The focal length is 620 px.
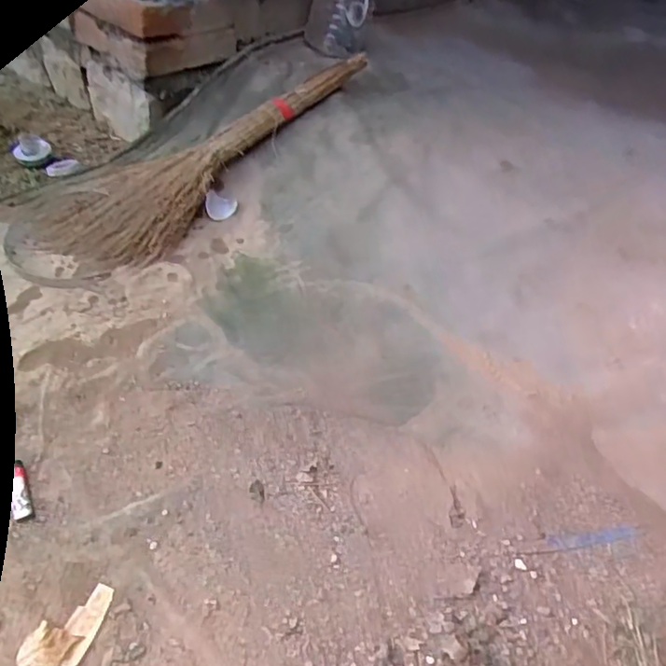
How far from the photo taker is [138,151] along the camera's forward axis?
1.200 m

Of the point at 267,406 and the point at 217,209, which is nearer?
the point at 267,406

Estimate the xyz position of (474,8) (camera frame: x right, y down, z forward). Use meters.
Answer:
(0.390, -0.894, 1.698)

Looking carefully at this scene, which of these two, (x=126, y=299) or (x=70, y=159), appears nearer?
(x=126, y=299)

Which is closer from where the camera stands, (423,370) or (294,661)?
(294,661)

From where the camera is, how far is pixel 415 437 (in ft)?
2.654

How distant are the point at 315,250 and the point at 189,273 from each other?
0.211 m

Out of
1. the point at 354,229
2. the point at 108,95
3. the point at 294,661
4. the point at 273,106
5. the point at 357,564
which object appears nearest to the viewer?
the point at 294,661

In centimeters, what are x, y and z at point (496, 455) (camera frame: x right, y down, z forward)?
(21.0, 15.7, 78.9)

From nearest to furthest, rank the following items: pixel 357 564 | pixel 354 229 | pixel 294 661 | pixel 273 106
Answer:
pixel 294 661 → pixel 357 564 → pixel 354 229 → pixel 273 106

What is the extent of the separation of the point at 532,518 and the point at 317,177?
2.273 feet

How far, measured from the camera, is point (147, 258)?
100.8cm

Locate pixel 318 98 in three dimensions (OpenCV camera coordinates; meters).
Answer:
(-0.028, -0.452, 1.187)

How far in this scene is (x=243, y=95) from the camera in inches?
50.67

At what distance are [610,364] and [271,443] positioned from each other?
0.473m

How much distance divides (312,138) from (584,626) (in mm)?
897

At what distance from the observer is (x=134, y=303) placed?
937mm

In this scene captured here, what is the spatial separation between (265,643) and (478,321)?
538mm

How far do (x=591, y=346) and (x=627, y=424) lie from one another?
0.120 metres

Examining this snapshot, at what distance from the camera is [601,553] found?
703 millimetres

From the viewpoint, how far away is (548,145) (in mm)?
1192

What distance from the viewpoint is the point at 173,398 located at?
814mm

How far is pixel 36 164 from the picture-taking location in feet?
3.959
